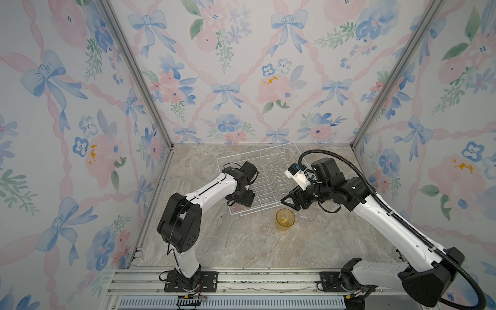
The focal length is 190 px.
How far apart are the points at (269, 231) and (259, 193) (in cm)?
20.5
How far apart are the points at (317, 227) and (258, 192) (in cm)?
32.9
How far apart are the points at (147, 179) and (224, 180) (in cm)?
60.6
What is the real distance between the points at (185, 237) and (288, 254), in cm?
52.2
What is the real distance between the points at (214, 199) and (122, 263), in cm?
60.6
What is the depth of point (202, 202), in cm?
50.4
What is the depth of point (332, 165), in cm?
55.4
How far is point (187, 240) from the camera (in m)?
0.477
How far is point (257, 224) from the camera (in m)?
0.908
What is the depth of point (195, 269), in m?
0.643
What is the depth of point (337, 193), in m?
0.517
